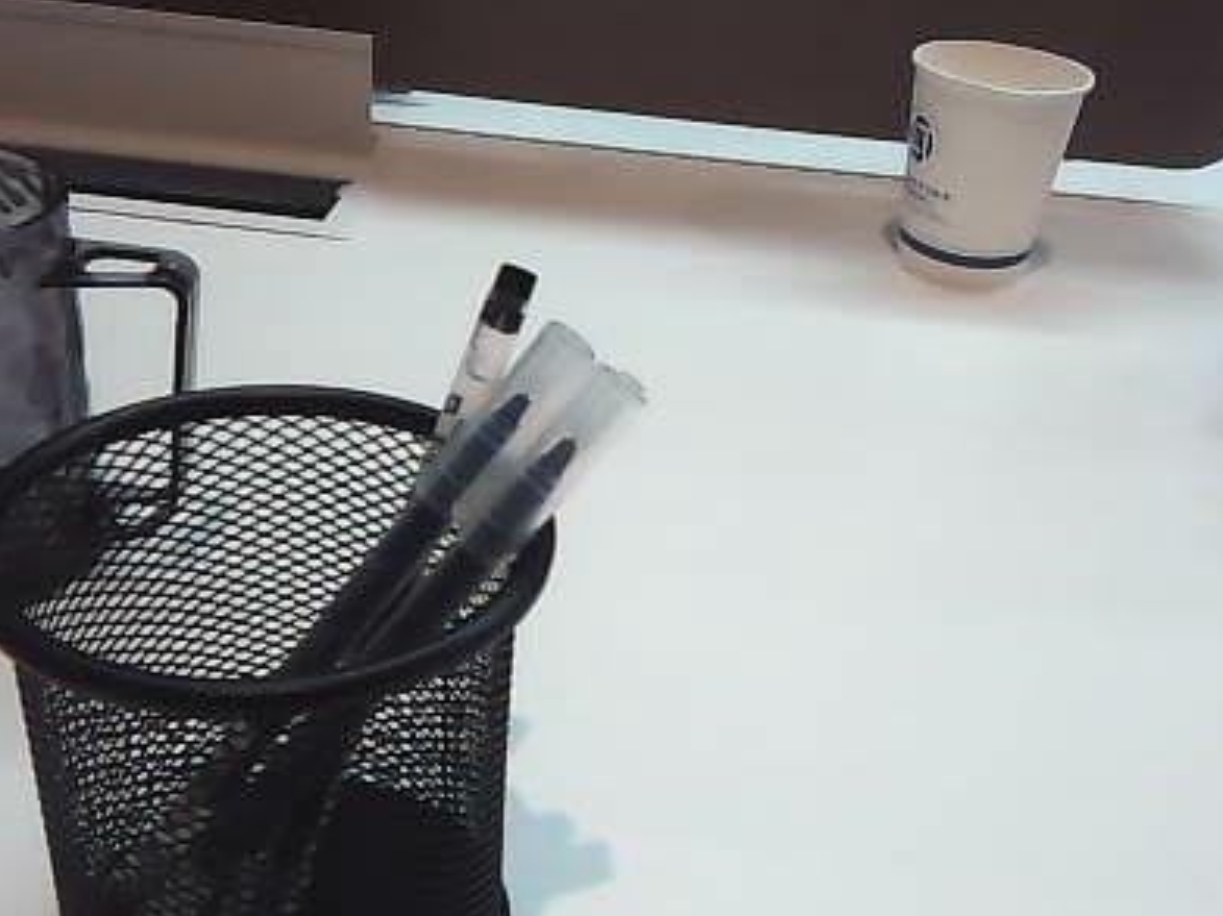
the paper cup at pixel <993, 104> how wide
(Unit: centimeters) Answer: I'd estimate 5.9 cm.
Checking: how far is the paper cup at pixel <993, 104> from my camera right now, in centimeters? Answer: The camera is 55.2 cm from the paper cup at pixel <993, 104>.
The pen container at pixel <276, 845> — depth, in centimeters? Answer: Looks like 21.5 cm.
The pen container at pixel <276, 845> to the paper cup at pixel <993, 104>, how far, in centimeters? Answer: roughly 43.9 cm
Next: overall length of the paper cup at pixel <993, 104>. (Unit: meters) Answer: Maybe 0.097 m.
